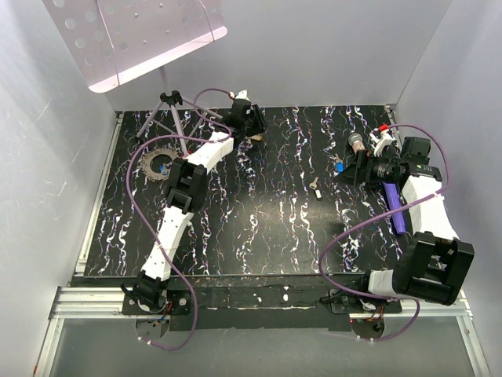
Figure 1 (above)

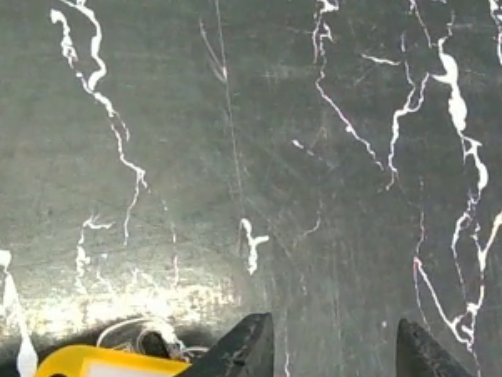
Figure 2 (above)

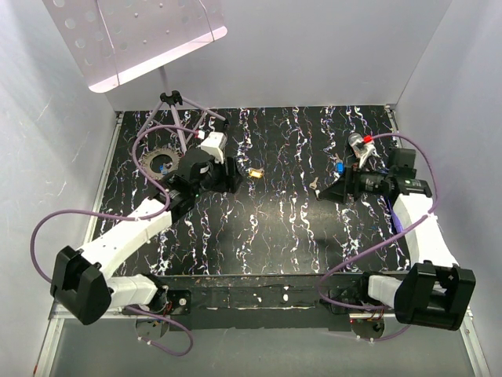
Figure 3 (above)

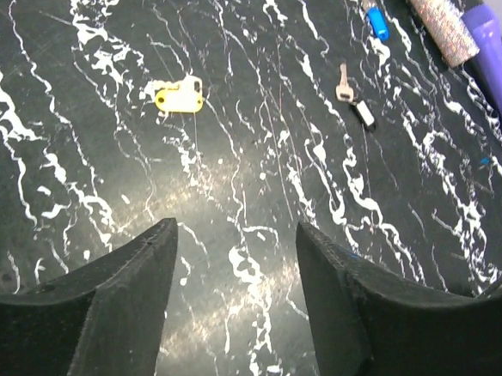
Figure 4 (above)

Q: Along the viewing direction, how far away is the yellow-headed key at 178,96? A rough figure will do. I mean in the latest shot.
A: 35 centimetres.
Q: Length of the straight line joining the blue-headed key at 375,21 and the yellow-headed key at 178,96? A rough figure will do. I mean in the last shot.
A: 31 centimetres.
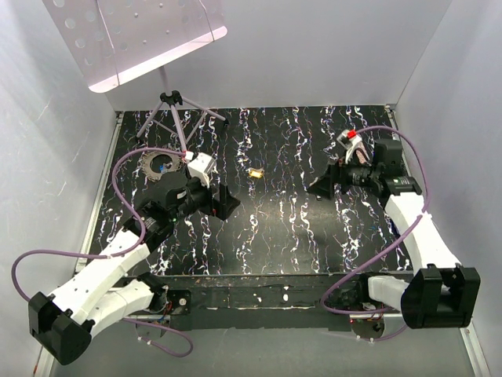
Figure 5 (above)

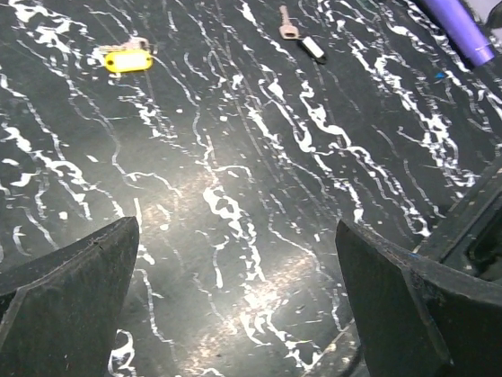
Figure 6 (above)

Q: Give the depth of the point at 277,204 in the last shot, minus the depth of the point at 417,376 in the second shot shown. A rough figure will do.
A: 28 centimetres.
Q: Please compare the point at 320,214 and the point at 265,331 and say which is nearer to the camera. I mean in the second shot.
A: The point at 265,331.
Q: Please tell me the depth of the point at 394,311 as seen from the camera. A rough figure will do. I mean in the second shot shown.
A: 22 centimetres.
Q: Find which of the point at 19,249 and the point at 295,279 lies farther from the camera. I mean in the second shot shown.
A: The point at 295,279.
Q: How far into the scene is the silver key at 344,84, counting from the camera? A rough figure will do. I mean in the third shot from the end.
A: 43 centimetres.
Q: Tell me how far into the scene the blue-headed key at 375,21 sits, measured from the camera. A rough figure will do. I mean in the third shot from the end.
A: 47 centimetres.
